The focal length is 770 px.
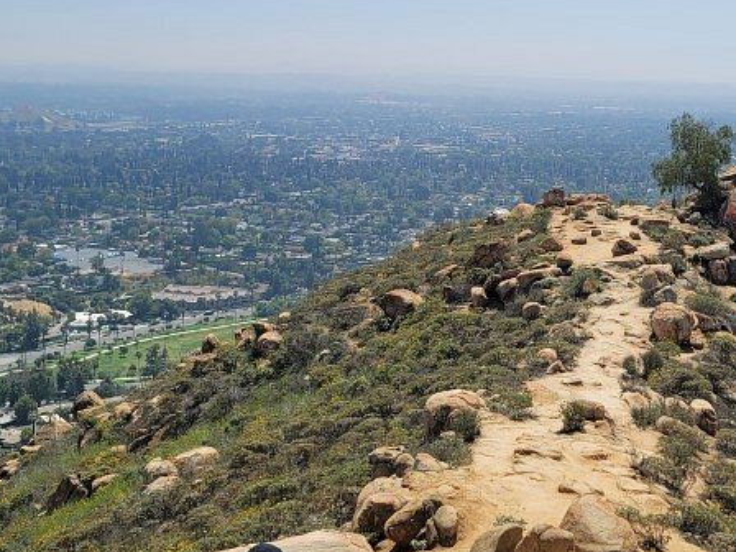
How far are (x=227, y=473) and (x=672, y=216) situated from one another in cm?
2166

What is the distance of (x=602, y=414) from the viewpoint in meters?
15.1

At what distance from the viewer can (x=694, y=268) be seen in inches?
979

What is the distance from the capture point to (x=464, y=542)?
37.3ft

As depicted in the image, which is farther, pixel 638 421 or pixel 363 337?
pixel 363 337

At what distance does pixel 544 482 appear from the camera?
1283 centimetres

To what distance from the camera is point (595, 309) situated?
854 inches

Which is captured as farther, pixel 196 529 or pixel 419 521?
pixel 196 529

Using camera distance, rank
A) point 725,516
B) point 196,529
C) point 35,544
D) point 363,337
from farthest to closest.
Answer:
1. point 363,337
2. point 35,544
3. point 196,529
4. point 725,516

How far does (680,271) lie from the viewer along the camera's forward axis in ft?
79.2

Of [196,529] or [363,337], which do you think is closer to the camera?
[196,529]

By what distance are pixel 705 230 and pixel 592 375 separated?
14.0 metres

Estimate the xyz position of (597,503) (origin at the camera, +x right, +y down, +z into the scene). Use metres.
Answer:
(3.19, 3.08, 10.69)

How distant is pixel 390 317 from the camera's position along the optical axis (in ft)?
90.0

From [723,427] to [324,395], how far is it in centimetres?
1069

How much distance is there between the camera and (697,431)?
576 inches

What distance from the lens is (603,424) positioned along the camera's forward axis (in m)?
15.0

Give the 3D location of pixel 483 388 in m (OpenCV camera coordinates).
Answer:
(2.68, 2.46, 17.41)

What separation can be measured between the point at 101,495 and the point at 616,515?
45.6ft

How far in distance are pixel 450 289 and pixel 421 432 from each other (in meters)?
12.5

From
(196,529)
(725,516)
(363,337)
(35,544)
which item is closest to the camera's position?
(725,516)

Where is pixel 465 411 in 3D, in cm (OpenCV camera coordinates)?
(198, 255, 1514)

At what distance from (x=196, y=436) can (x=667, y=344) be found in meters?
13.3
